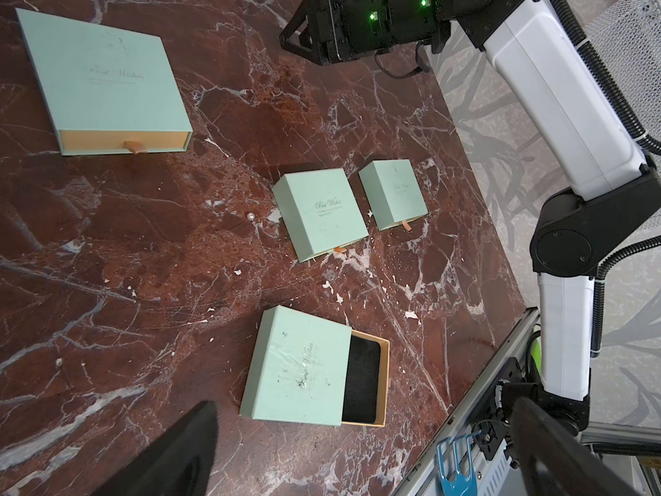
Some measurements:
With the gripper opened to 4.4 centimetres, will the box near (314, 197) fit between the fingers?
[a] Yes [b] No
b
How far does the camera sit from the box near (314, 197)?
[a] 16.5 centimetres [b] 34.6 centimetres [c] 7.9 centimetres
b
